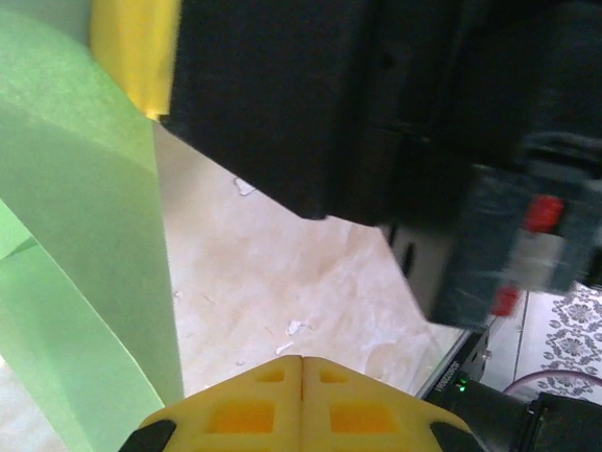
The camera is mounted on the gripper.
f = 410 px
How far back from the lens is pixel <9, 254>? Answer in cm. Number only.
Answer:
9.3
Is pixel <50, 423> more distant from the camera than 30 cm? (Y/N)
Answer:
N
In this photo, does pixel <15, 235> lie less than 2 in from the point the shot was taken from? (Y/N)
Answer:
N
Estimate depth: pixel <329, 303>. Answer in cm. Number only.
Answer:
20.2
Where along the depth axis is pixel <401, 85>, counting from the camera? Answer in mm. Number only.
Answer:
67
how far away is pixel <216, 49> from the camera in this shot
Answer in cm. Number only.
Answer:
7.0
